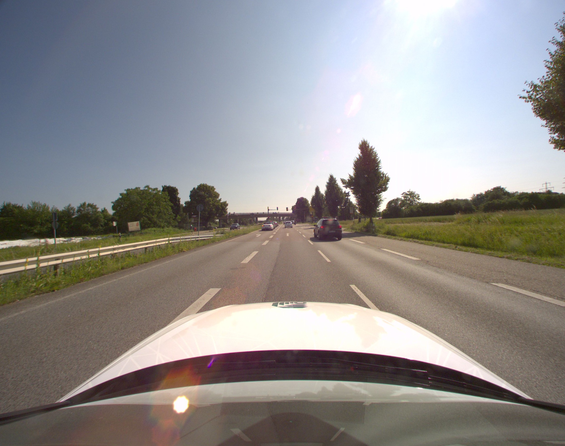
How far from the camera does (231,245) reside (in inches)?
545

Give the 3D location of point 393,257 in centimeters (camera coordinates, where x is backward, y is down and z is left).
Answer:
(-845, 142, -429)

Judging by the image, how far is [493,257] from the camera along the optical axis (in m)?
8.11

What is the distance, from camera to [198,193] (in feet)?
210

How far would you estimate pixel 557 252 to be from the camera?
26.4 feet

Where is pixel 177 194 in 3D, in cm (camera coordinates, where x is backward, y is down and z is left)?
(-5918, -753, 3056)

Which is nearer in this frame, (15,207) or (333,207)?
(333,207)

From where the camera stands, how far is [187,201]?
6742cm

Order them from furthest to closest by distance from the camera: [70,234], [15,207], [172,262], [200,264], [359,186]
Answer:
[15,207] → [70,234] → [359,186] → [172,262] → [200,264]

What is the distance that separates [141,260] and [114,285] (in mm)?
3553

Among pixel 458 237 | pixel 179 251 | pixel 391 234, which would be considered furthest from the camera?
pixel 391 234

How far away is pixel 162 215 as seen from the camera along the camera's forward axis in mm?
47883

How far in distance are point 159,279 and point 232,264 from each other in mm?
2459

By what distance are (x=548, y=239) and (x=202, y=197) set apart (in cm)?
6449

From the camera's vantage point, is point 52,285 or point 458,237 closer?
point 52,285

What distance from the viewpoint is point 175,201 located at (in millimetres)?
57843

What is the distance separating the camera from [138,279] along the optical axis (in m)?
5.85

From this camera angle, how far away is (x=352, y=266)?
22.7 ft

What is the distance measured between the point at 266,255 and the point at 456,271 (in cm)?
674

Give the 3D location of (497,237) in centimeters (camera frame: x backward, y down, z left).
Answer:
(-1078, 80, -1077)

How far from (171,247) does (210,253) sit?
79.9 inches

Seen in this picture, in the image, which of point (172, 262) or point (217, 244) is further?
point (217, 244)

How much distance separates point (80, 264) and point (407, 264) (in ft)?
36.8
